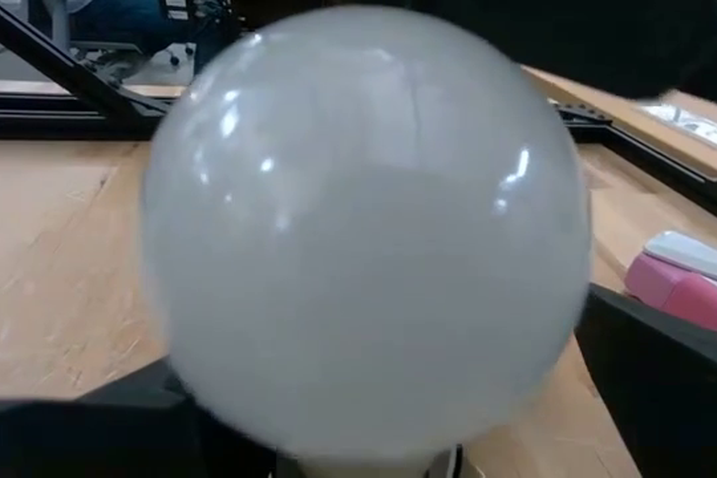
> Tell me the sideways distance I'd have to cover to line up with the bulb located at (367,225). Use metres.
0.015 m left.
